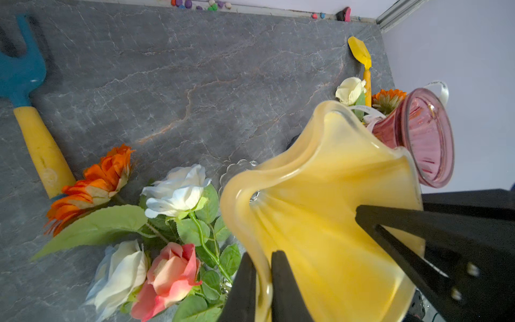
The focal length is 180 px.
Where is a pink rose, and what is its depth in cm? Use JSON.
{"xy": [172, 273], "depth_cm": 21.1}
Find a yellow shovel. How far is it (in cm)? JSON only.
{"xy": [358, 48], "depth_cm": 47.6}
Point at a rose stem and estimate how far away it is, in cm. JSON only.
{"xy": [192, 213], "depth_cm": 24.6}
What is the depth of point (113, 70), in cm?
25.6
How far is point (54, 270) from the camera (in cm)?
21.2
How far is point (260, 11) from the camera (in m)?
0.382
